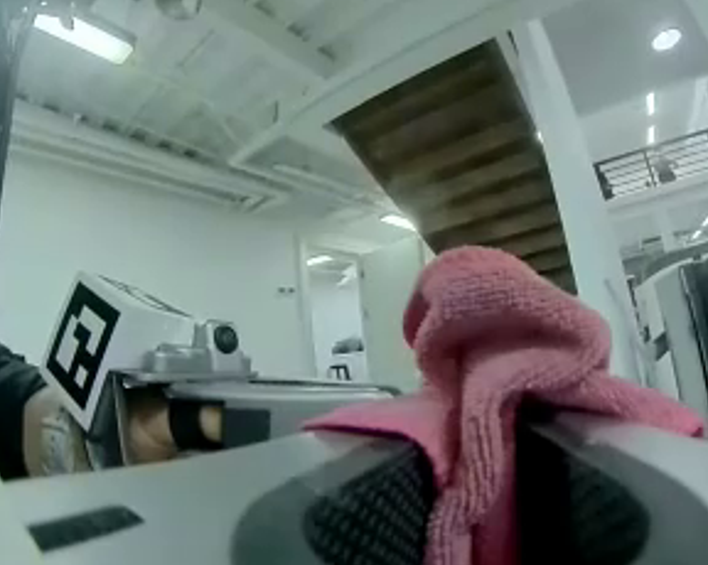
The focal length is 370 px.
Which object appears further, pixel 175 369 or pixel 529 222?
pixel 529 222

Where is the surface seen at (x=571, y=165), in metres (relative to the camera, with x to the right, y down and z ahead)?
(0.936, -0.507, 1.376)

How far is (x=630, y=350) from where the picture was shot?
1.383m

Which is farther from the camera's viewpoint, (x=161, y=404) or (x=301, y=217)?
(x=301, y=217)

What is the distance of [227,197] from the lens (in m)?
3.370

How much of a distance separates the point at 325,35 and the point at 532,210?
1.994 meters

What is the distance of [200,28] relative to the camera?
1848 mm

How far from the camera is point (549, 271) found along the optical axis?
3002 millimetres

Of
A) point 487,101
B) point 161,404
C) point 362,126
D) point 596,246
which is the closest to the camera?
point 161,404

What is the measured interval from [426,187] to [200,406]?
9.581ft

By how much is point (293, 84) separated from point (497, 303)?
267.8 cm

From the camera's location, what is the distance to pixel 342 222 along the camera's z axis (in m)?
4.525

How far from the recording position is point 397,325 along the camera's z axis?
420.9 cm

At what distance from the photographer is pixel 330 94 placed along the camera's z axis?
84.53 inches

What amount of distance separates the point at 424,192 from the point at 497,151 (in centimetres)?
71.9

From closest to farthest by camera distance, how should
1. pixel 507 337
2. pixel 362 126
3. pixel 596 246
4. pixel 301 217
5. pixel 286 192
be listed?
1. pixel 507 337
2. pixel 596 246
3. pixel 362 126
4. pixel 286 192
5. pixel 301 217

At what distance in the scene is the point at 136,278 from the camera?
2.798 meters

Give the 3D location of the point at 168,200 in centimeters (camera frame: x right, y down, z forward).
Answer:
(-154.4, -62.2, 304.9)

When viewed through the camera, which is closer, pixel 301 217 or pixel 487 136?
pixel 487 136

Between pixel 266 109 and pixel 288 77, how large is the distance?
37.9cm

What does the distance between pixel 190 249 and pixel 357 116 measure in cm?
175.6

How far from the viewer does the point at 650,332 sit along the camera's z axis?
4.638 ft

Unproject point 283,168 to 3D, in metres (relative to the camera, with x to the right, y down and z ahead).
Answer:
(-0.599, -0.913, 3.046)
